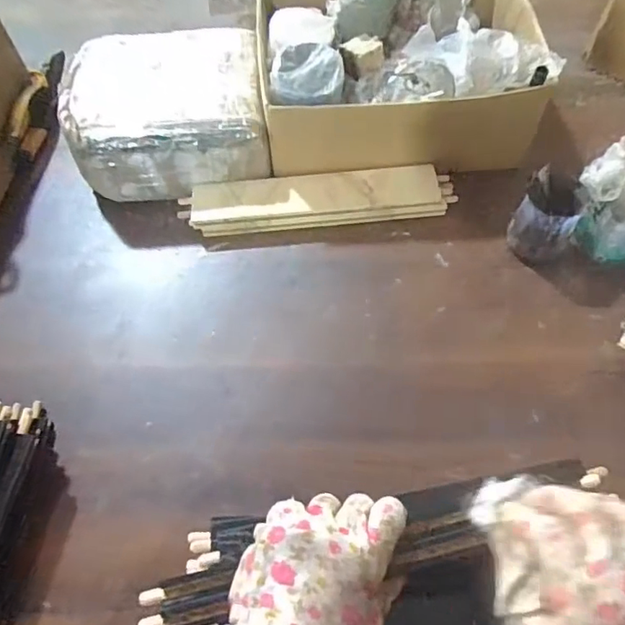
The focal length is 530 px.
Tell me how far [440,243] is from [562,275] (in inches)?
5.27

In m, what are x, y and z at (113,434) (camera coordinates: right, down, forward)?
(-0.189, 0.116, 0.502)

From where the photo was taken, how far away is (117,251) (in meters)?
0.604

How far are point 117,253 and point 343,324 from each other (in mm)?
273

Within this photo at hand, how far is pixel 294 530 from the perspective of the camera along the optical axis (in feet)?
1.049

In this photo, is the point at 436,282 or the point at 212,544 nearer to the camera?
the point at 212,544

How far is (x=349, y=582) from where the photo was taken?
29.8cm

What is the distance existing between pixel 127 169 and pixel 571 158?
53.8 centimetres

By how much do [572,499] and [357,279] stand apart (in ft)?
1.072

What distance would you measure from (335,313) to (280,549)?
29.9 centimetres

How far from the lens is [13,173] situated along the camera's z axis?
64.4 centimetres

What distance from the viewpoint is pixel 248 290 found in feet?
1.904

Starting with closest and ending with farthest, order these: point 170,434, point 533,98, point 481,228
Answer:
point 170,434, point 533,98, point 481,228

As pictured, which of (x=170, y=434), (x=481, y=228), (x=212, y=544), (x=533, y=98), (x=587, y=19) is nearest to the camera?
(x=212, y=544)

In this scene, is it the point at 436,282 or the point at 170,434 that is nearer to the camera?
the point at 170,434

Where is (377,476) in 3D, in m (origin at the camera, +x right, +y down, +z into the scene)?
(0.062, 0.157, 0.511)

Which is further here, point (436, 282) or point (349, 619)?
point (436, 282)

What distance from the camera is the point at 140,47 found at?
0.619 m

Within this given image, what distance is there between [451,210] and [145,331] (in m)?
0.377

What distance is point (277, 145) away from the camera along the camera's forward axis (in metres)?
0.590

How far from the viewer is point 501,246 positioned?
60.5cm

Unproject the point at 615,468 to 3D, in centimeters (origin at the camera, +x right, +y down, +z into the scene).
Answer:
(26.7, 13.7, 46.8)

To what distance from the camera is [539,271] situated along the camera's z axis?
0.580 m
